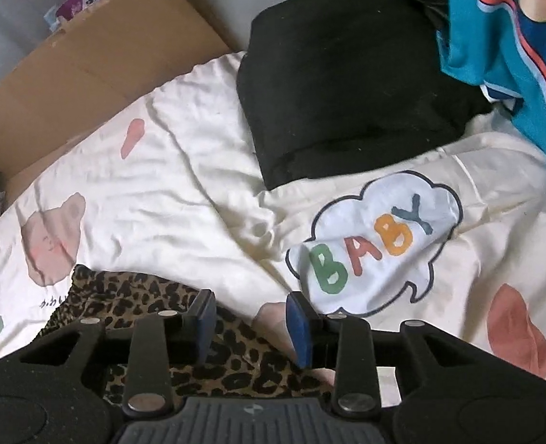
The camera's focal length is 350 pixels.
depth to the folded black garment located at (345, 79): 14.7 in
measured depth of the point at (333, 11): 16.4 in
